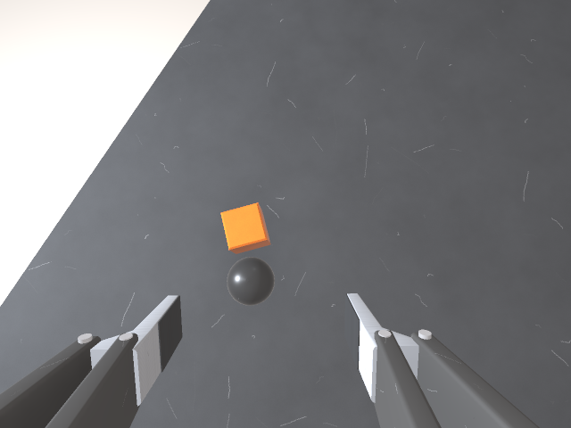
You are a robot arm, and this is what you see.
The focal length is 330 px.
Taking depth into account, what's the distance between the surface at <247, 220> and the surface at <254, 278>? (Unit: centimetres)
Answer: 5 centimeters.
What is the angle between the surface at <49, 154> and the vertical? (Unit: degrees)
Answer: 90°.
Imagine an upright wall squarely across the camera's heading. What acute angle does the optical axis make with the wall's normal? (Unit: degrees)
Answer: 76°.
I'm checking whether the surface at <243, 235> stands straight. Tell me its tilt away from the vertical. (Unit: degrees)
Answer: 90°.
